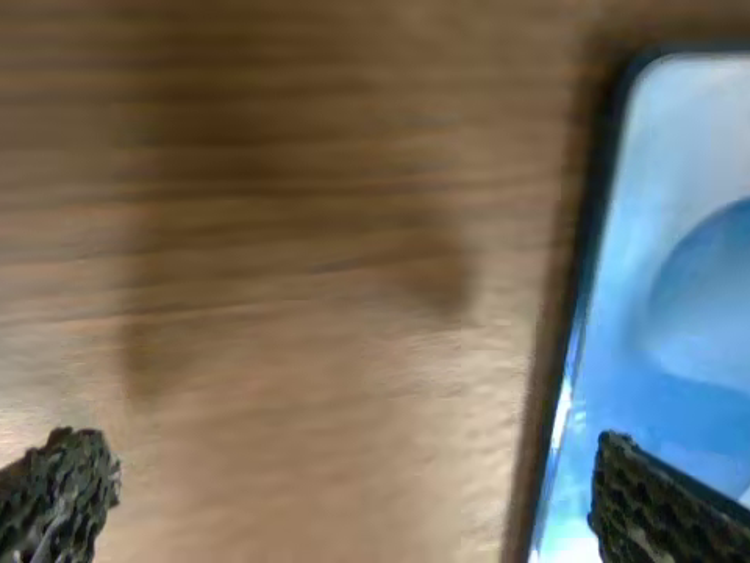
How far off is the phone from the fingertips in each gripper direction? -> Right 8.2 cm, up 2.1 cm, forward 3.0 cm.
